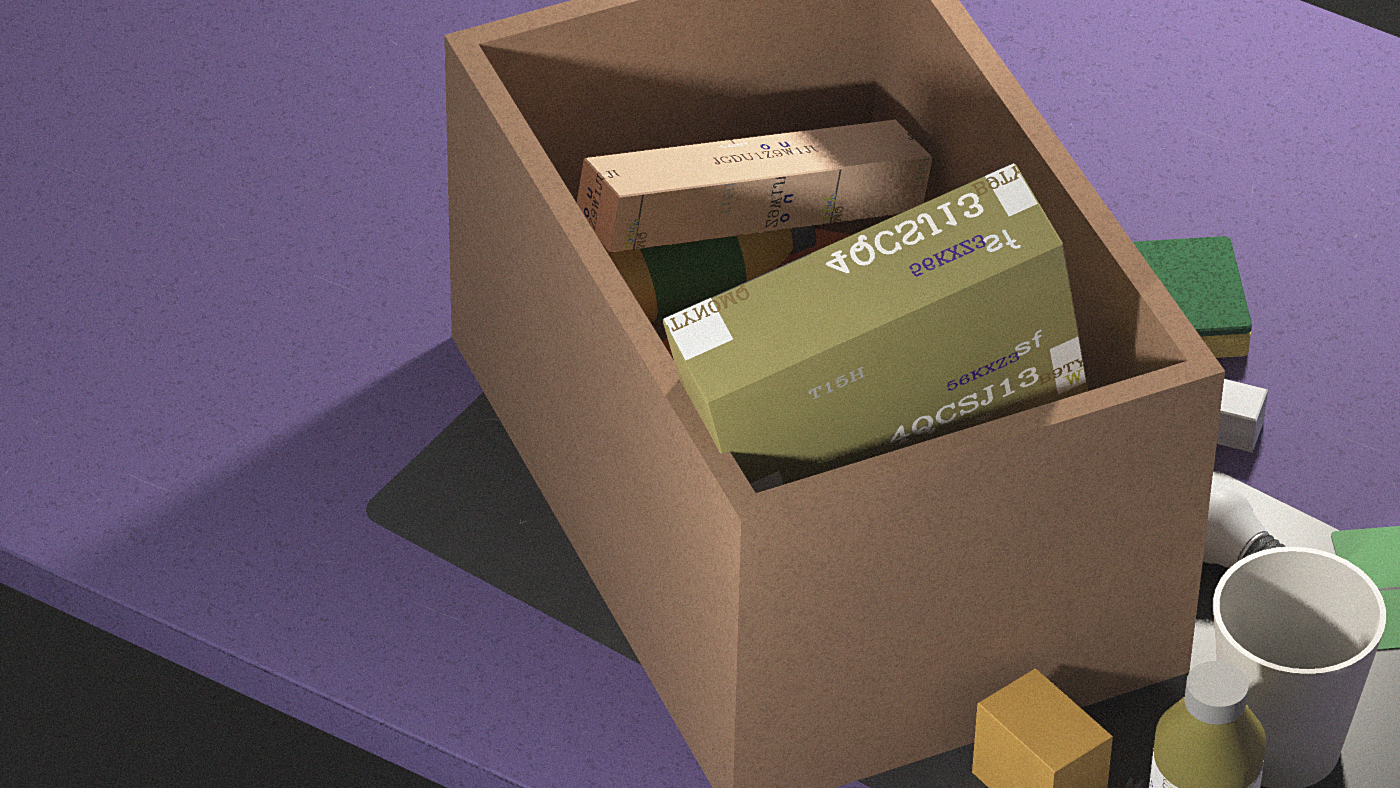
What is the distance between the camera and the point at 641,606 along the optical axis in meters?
2.76

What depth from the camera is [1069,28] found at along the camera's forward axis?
3.15m

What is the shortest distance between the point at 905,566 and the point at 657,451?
13.6 centimetres

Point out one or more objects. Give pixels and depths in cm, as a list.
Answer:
- bottle (1209, 734): 261.8 cm
- block (1038, 739): 268.9 cm

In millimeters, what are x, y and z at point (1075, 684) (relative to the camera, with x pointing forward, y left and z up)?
(2761, -193, -149)

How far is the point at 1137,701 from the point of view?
2.78 meters

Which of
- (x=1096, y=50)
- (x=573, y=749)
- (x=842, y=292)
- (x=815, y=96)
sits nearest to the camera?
(x=842, y=292)

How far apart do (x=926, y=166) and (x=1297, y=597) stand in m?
0.32

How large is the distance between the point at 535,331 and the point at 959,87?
258 millimetres

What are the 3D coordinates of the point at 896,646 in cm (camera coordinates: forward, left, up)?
(267.8, -9.8, -12.6)

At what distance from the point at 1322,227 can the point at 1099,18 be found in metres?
0.21

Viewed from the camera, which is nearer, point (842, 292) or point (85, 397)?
point (842, 292)

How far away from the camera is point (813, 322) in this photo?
257.4 cm

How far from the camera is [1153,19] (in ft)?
10.37

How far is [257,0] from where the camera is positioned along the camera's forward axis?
3160 mm

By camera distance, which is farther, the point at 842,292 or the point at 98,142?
the point at 98,142

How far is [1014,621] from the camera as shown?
2.70 meters

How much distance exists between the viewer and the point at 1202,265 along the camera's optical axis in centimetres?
297.8
